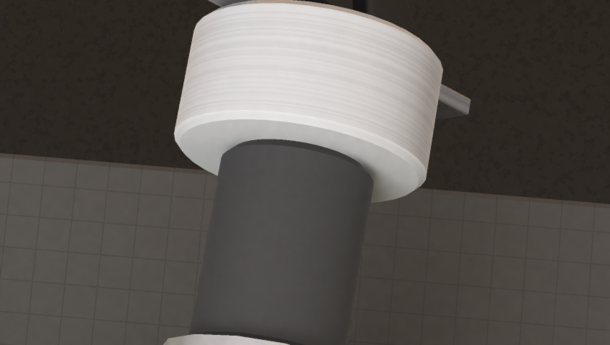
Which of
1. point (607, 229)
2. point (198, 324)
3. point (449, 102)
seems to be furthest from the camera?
point (607, 229)

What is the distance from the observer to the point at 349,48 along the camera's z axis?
0.705 meters

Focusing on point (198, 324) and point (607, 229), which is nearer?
point (198, 324)

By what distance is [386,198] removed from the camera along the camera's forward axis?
2.475 feet

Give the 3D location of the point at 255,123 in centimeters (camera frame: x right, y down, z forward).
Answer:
(-1.5, -1.5, 70.5)

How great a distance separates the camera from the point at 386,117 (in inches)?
27.80

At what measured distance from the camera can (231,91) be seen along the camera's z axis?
0.706 m

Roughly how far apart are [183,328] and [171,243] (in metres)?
0.032

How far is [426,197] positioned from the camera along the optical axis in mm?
860

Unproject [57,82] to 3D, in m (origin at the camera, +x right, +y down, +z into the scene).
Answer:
(-0.179, -0.065, 1.692)

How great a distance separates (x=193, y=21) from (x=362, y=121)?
1.007 meters

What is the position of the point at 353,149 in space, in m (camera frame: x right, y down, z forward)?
(0.015, -0.007, 0.712)

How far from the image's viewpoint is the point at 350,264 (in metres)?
0.713

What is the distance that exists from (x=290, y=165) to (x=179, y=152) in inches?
38.48

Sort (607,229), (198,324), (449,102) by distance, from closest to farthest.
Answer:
(198,324), (449,102), (607,229)

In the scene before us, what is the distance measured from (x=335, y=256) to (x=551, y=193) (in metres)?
0.981

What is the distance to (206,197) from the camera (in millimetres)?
861

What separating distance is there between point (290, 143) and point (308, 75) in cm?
2.4

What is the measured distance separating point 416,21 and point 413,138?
0.987 meters

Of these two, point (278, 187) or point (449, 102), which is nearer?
point (278, 187)

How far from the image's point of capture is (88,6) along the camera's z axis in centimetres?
170.1

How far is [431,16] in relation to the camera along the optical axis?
169.7 cm

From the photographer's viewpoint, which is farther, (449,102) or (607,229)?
(607,229)
